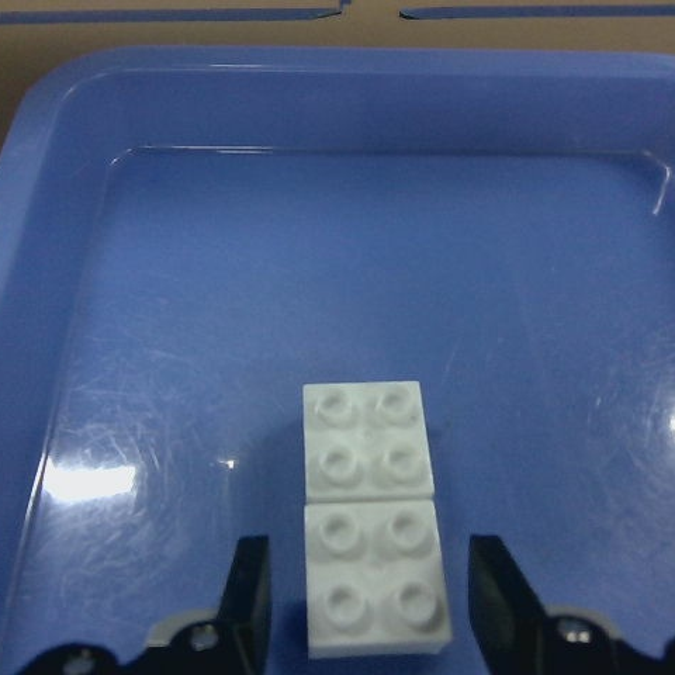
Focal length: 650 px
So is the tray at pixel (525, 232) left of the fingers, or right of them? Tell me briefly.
My answer: right.

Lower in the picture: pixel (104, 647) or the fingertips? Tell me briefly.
Pixel (104, 647) is lower in the picture.

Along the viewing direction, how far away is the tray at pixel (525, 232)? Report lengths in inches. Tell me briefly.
Estimated at 9 in.

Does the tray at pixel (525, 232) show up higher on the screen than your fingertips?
Yes.

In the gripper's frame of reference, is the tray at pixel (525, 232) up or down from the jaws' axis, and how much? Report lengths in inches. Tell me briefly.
4 in up.

